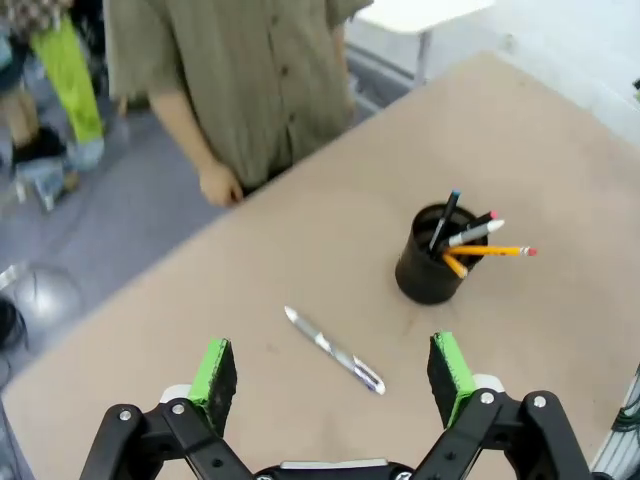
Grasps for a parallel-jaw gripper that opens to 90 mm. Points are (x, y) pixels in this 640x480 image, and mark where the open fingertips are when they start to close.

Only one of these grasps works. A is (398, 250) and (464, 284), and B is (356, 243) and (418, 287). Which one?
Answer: A

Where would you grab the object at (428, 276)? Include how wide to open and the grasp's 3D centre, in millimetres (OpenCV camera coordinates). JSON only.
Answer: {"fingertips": [[399, 255], [464, 282]], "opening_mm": 74, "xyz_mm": [117, 25, 364]}

